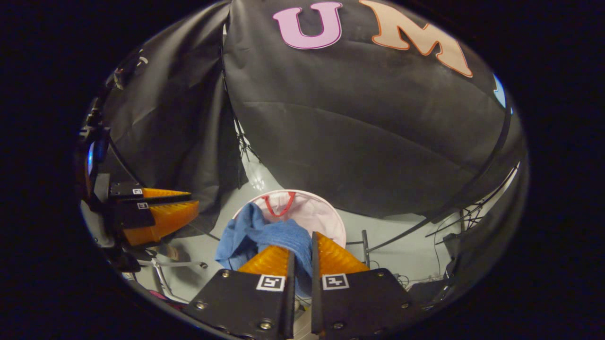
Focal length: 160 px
Locate the grey floor and estimate the distance from the camera (millimeters). -> x=401, y=255, 563 mm
Between pixel x=293, y=243 and pixel x=220, y=158, which is further from where the shot was taken? -> pixel x=220, y=158
Locate a thin metal post and estimate the distance from the camera (millimeters). -> x=365, y=246, 625 mm
